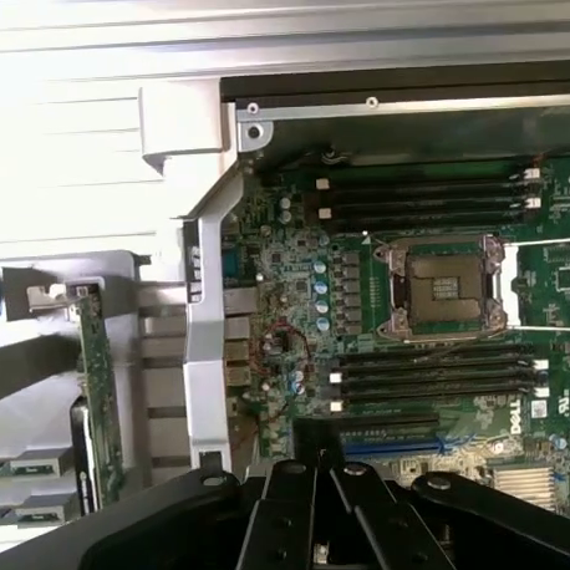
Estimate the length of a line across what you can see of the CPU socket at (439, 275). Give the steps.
Real span ≈ 7.4 cm
Edges: (438, 238), (441, 340)
Span in the image = √((441 - 438)² + (340 - 238)²) = 102 px
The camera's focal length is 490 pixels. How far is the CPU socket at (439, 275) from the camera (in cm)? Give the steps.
Distance from the camera = focal length × real span / span in the image = 490 × 7.4 / 102 = 35.5 cm
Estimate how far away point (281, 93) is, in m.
0.202
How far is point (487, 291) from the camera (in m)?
0.352
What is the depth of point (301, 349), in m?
0.358
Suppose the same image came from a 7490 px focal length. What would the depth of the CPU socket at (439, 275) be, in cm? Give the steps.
Distance from the camera = focal length × real span / span in the image = 7490 × 7.4 / 102 = 543.4 cm
